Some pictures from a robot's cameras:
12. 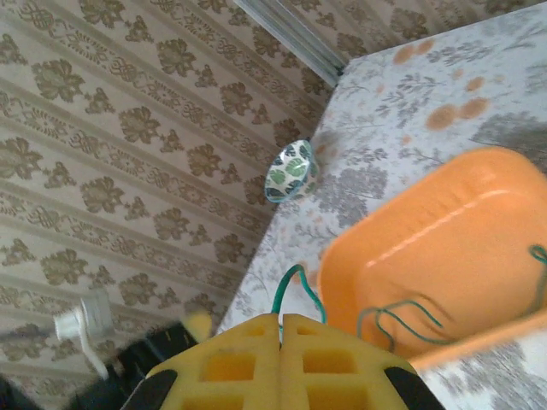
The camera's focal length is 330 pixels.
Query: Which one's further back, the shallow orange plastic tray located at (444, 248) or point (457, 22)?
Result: point (457, 22)
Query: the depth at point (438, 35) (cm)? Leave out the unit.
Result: 51.3
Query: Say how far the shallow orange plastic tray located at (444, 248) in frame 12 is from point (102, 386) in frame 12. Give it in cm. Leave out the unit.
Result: 36.4
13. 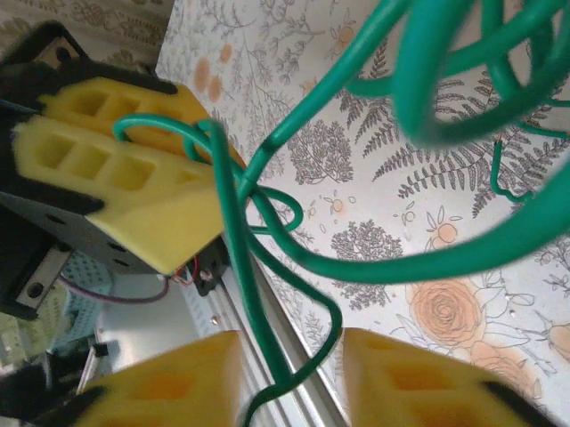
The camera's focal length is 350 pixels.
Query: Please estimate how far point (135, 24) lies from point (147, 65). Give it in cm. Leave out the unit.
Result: 6.5
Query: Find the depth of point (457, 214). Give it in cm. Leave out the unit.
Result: 18.8
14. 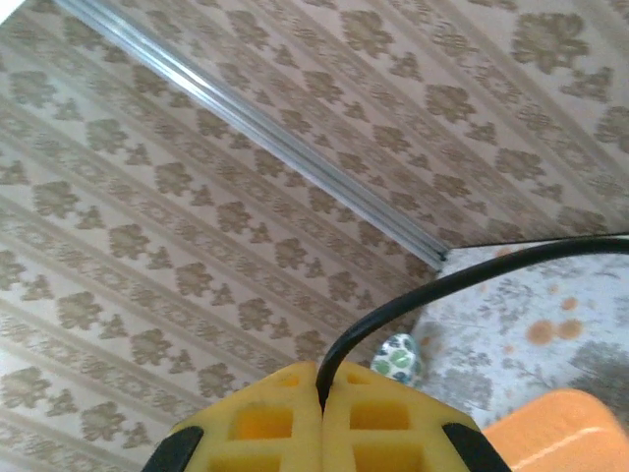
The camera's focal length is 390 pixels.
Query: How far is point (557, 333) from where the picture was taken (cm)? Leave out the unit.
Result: 50.9
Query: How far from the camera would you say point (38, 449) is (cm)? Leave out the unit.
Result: 61.6
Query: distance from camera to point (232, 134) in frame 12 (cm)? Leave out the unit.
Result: 67.8
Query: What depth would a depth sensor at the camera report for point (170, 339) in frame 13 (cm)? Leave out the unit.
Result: 48.1
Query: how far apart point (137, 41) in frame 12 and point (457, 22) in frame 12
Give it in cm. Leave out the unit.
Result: 51.8
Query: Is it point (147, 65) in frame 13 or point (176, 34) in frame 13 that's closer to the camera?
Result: point (176, 34) in frame 13
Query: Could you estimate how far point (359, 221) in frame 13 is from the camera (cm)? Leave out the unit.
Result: 23.8
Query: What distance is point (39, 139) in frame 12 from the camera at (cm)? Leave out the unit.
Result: 52.6
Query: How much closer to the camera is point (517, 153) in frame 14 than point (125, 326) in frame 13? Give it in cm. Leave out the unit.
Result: 13.3
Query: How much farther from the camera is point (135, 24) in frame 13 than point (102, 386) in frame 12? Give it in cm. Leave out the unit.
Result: 23.9
